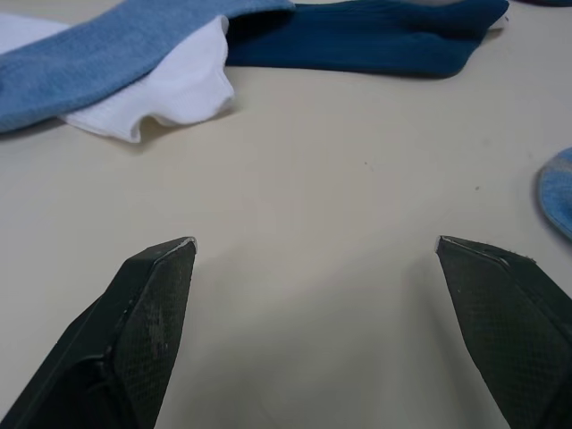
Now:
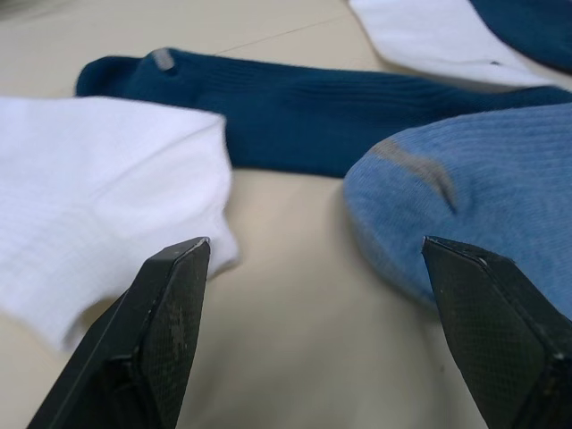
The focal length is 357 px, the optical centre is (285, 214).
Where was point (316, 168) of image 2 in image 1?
[298, 57]
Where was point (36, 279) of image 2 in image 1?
[111, 108]
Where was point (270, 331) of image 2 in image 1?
[252, 137]
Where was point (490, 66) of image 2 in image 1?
out of view
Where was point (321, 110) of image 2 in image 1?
[308, 24]
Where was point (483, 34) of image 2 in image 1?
out of view
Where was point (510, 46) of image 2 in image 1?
out of view
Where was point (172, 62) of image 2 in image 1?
out of view
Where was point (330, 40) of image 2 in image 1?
out of view
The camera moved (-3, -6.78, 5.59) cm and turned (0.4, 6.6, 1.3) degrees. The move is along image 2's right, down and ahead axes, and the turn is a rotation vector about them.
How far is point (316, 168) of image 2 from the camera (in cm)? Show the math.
Same point in image 1: (298, 57)
Lens distortion: small
Without the rotation = (298, 57) rotated by (-0.4, -6.6, -1.3) degrees = (253, 60)
Disparity in y = 60 - 168 = -108 px
Pixels from centre = 60 - 214 = -154 px
Depth = (focal length · move down - pixels from centre · move ahead) / disparity = (357 · (-6.78) - (-154) · 5.59) / (-108) = (-2420.46 - (-860.86)) / (-108) = -1559.6 / (-108) = 14.4 cm
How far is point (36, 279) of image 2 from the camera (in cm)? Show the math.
Same point in image 1: (111, 108)
Lens distortion: small
Without the rotation = (111, 108) rotated by (-0.4, -6.6, -1.3) degrees = (55, 108)
Disparity in y = 108 - 279 = -171 px
Pixels from centre = 108 - 214 = -106 px
Depth = (focal length · move down - pixels from centre · move ahead) / disparity = (357 · (-6.78) - (-106) · 5.59) / (-171) = (-2420.46 - (-592.54)) / (-171) = -1827.92 / (-171) = 10.7 cm
